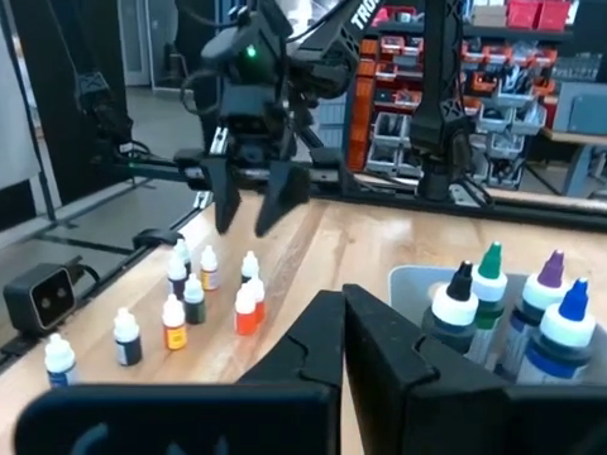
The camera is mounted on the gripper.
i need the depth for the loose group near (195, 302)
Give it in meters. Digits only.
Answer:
0.37
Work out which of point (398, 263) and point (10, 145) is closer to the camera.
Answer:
point (398, 263)
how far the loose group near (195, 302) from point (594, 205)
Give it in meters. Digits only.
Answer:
0.71
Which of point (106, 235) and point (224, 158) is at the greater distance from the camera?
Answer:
point (106, 235)
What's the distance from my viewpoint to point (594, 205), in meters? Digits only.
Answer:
0.71
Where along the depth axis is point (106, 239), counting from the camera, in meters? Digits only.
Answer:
2.32
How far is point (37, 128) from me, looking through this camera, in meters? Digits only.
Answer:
2.30
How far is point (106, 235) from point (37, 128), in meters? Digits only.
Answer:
0.72
